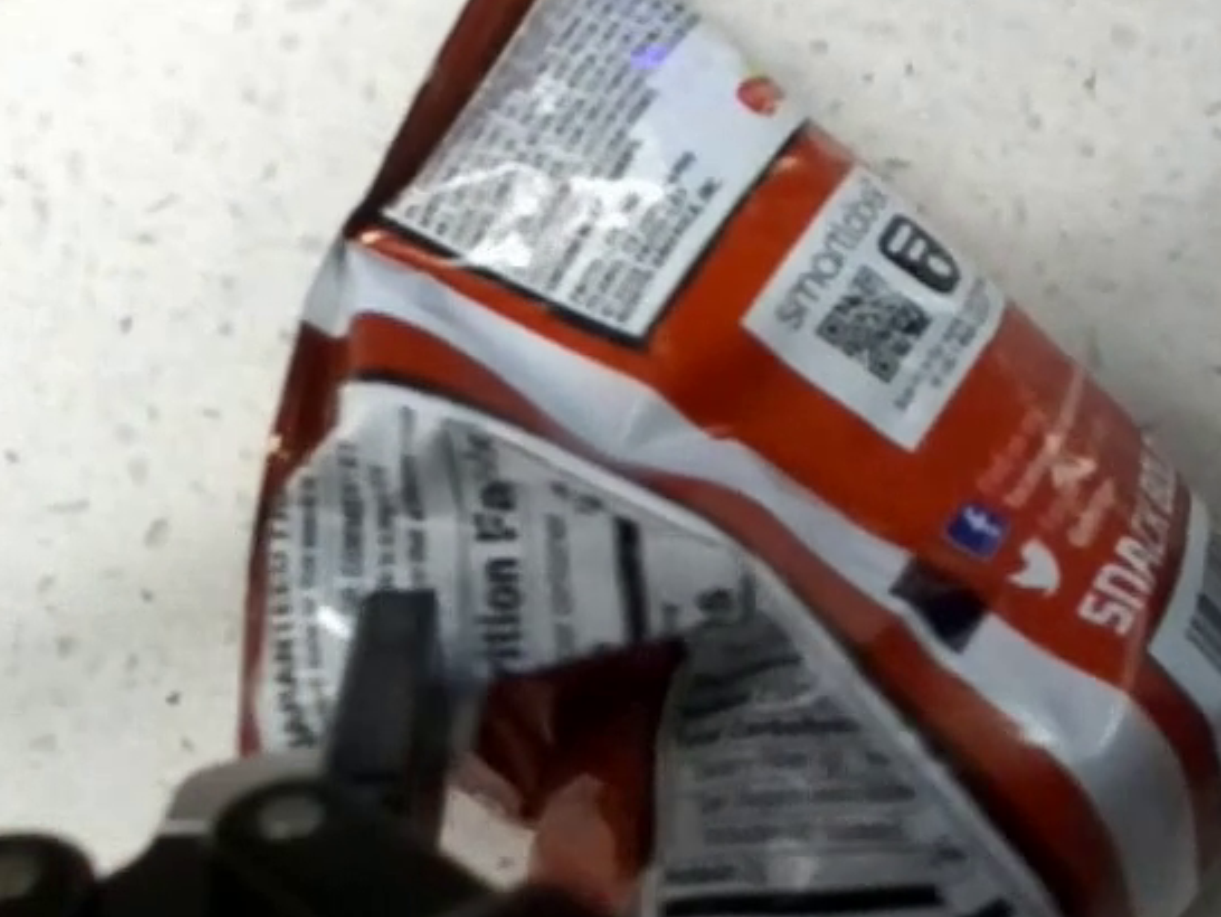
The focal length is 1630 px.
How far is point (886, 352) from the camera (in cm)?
18.0
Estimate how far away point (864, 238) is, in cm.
18.4
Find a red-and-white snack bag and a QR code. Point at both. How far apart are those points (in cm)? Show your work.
Red-and-white snack bag: pixel (862, 618), depth: about 16.4 cm
QR code: pixel (873, 320), depth: about 18.0 cm
Gap in the image plane: about 3.2 cm
Depth gap = 18.0 - 16.4 = 1.6 cm
Distance = sqrt(gap in the image plane^2 + depth gap^2) = sqrt(3.2^2 + 1.6^2) = 3.6 cm
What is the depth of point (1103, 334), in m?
0.215
